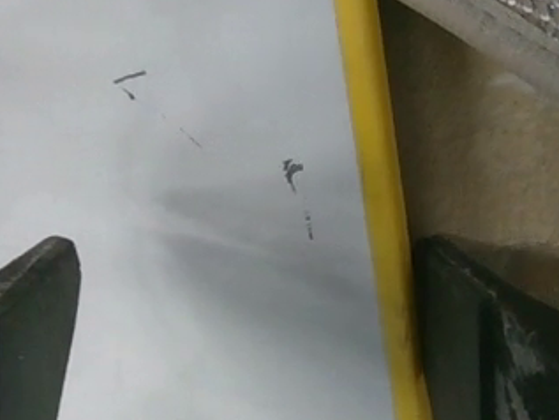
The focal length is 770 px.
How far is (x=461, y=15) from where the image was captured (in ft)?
0.410

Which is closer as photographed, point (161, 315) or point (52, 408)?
point (52, 408)

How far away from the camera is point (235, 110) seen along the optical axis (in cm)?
15.4

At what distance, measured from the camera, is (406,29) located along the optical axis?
136 mm

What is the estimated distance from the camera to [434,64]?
13.6cm

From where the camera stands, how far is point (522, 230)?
14.0 cm

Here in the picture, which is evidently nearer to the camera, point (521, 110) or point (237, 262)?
point (521, 110)

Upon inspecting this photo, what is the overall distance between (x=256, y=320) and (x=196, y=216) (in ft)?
0.089

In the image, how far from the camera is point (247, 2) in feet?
0.471

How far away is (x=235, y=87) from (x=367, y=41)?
31 millimetres

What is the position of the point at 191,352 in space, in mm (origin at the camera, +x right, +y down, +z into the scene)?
(-22, 35, 189)

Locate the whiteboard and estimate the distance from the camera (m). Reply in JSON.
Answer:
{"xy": [73, 2], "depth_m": 0.165}

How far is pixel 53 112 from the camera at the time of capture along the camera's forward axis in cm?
18.2

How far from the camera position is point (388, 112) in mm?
139

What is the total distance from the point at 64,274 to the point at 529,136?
0.084 m

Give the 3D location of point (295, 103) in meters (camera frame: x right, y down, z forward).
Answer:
(0.003, -0.021, 0.147)

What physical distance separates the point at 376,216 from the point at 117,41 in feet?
0.221

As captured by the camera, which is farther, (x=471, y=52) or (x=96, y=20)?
(x=96, y=20)
